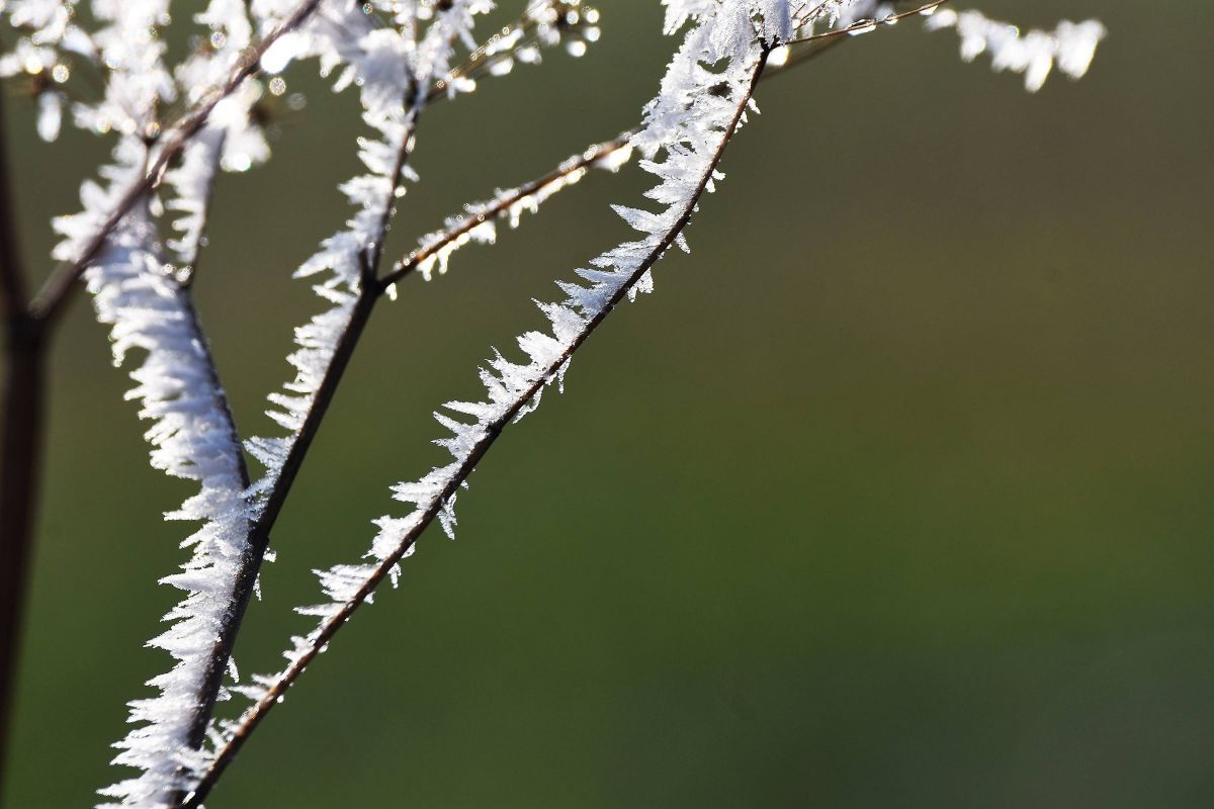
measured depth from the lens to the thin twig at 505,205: 15.0 cm.
